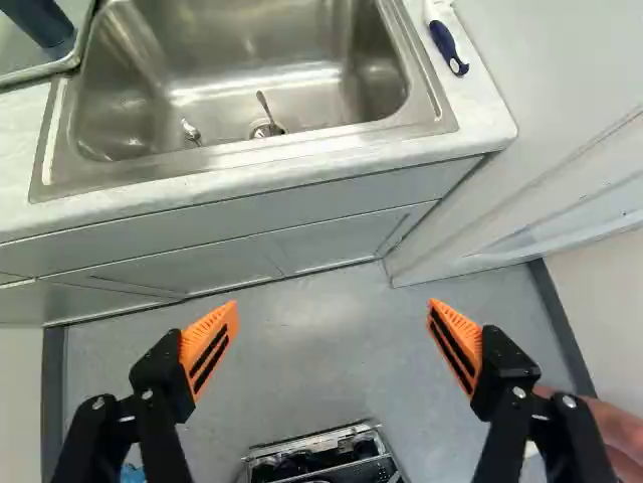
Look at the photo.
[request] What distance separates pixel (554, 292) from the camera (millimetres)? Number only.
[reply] 1134
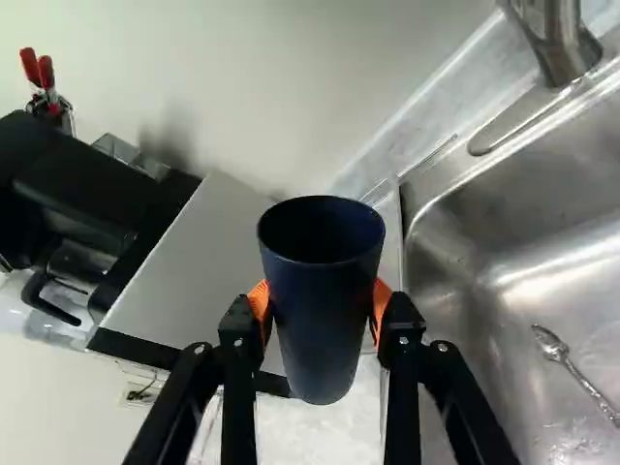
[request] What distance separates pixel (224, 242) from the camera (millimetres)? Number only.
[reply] 426
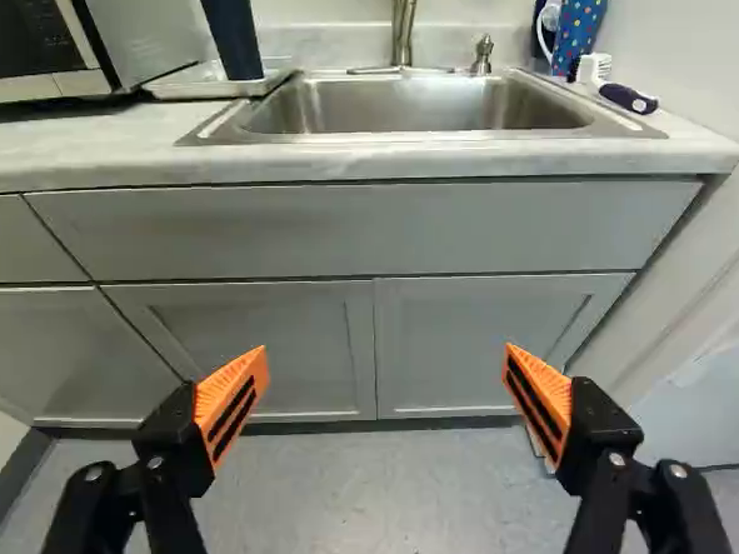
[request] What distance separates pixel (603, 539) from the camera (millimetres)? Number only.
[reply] 76
